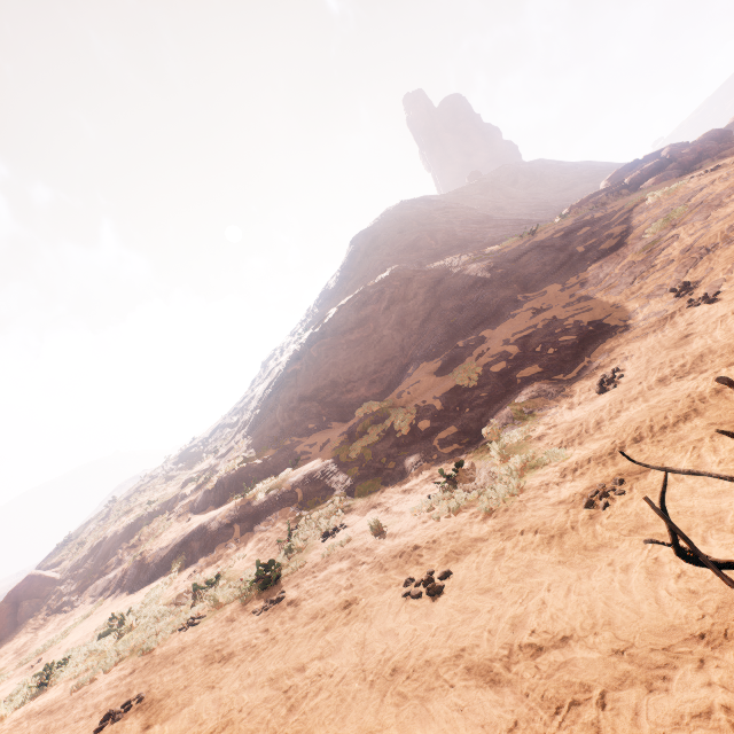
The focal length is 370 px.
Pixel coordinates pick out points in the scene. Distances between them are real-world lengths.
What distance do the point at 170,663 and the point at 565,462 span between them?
346 inches

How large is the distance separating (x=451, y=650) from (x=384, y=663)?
0.88m

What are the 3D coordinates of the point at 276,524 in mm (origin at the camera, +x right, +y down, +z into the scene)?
(-3160, 5536, 12883)

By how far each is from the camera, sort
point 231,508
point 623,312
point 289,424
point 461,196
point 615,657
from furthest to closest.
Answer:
point 461,196 > point 289,424 > point 231,508 > point 623,312 > point 615,657

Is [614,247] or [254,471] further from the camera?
[254,471]

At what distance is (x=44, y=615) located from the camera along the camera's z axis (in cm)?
2181

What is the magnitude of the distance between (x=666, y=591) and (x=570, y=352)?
27.1 ft

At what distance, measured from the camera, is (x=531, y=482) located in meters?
6.88

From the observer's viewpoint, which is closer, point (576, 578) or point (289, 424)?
point (576, 578)

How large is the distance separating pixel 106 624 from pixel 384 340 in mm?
17490

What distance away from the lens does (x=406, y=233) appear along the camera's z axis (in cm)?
3609

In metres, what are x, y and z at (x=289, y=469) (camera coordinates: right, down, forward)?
(-3.28, 4.35, 15.55)

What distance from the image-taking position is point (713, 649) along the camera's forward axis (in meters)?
2.63

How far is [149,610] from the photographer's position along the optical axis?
40.3ft

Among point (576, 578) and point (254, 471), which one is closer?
point (576, 578)

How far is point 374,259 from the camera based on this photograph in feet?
116

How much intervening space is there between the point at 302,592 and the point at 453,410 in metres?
6.87

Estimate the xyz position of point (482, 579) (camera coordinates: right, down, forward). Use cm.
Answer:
(151, 278, 480)

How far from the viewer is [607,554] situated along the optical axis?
4.11 meters

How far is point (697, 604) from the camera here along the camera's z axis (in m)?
3.01

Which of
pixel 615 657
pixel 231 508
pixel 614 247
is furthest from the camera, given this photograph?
pixel 231 508

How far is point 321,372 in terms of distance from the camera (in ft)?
73.6

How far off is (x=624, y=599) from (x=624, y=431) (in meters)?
3.94
